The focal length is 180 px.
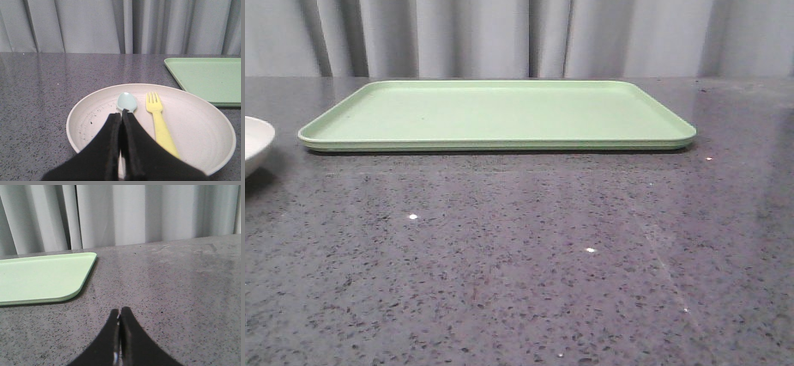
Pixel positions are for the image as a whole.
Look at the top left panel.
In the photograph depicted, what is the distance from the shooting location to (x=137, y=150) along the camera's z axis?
74 millimetres

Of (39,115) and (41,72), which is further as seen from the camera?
(41,72)

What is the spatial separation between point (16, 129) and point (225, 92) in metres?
0.36

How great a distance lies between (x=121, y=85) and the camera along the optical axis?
12.81 inches

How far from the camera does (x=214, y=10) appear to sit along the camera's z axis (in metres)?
0.60

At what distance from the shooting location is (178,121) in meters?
0.27

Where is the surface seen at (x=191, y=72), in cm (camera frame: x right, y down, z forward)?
(17.5, -2.3, 46.3)

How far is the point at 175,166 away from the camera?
6.3cm

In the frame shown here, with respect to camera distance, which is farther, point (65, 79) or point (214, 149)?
point (65, 79)

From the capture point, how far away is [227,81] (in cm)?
41.0

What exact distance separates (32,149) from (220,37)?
2.094ft

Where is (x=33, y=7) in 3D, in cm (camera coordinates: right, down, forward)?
(-27.6, -23.3, 58.8)

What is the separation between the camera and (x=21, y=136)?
0.792ft

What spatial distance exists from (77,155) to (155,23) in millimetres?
624

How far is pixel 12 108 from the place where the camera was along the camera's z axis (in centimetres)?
30.5

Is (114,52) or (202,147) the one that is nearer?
(202,147)

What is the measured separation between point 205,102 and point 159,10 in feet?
1.45

